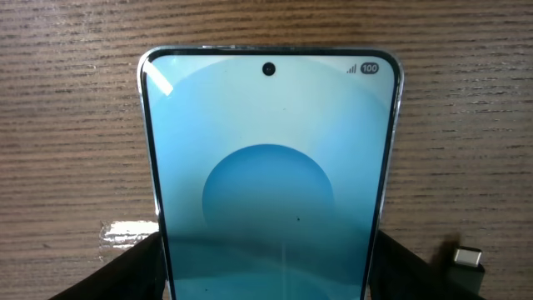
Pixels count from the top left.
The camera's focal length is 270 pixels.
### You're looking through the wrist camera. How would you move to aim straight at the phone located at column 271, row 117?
0.1 inches to the right, 1.9 inches up.

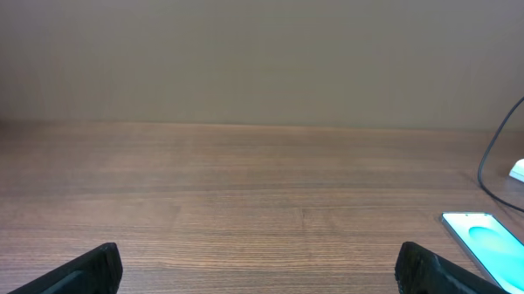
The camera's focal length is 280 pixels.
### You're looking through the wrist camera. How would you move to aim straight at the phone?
10.7 inches to the right, 6.6 inches down.

